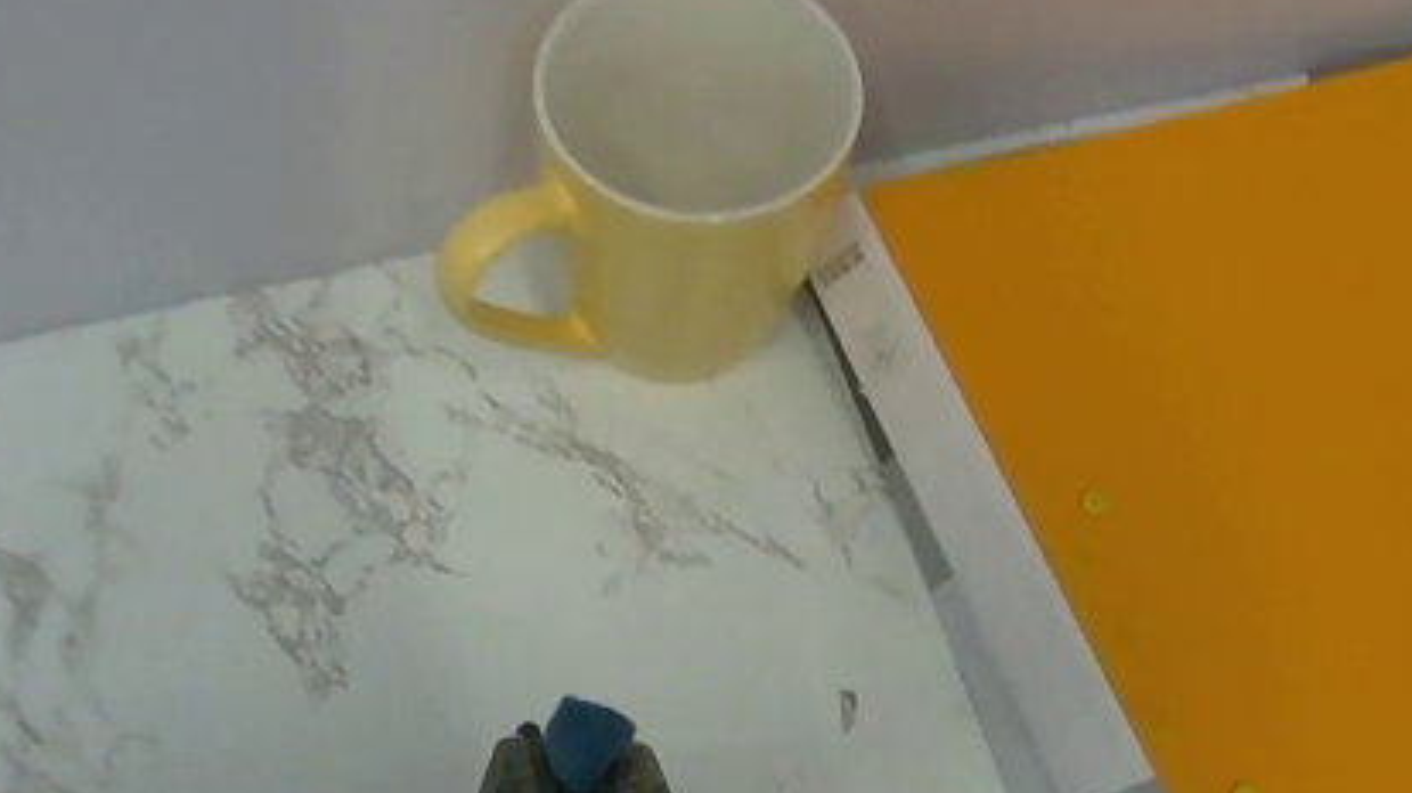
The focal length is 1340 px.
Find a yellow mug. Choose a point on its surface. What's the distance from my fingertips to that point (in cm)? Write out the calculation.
Where the fingertips would meet: pixel (585, 774), depth ≈ 14.9 cm
Yellow mug: pixel (695, 87), depth ≈ 36.6 cm
Forward = object depth - fingertip depth = 36.6 - 14.9 = 21.7 cm
Right of the fingertips ≈ 2.8 cm
Down from the fingertips ≈ -15.8 cm
Total distance = √(forward² + right² + down²) = √(21.7² + 2.8² + (-15.8)²) = 27.0 cm
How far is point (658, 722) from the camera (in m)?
0.378
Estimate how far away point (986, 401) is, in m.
0.373
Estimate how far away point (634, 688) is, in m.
0.381
